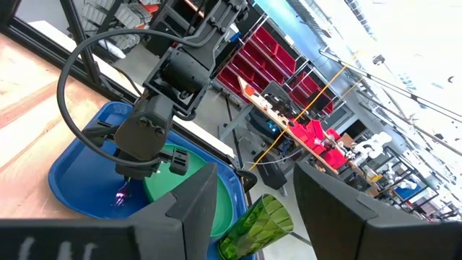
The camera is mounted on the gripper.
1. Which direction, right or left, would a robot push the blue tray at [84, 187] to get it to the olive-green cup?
right
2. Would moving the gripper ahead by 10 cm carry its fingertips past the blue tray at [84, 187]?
no
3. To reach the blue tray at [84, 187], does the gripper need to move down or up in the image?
down
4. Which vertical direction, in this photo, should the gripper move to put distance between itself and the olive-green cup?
up
